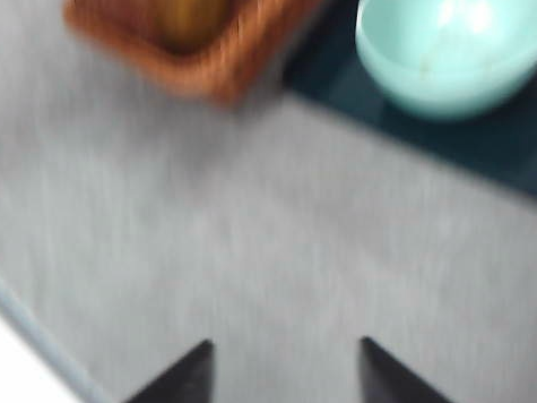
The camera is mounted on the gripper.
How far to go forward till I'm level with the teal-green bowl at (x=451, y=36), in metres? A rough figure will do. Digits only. 0.29
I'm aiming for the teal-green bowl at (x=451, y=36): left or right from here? right
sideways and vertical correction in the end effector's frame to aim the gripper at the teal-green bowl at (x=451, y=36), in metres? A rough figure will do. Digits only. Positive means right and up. [0.12, 0.07]
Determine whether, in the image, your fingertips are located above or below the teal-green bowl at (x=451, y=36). below
